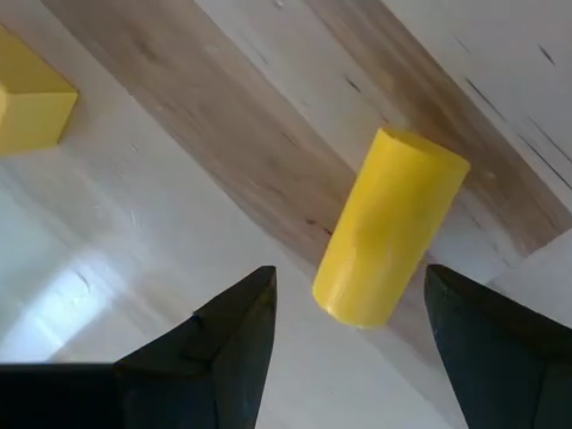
dist the spot at pixel [284, 283] to the yellow cylinder located at [390, 227]: 6 cm
depth to the yellow cylinder located at [390, 227]: 11 cm
the spot at pixel [93, 69] z distance from camera: 16 cm
further back: the spot at pixel [292, 87] or the spot at pixel [284, 283]: the spot at pixel [284, 283]
far object the spot at pixel [479, 174] vs the spot at pixel [204, 68]: the spot at pixel [204, 68]
the spot at pixel [204, 68] to the spot at pixel [292, 87] dist: 3 cm
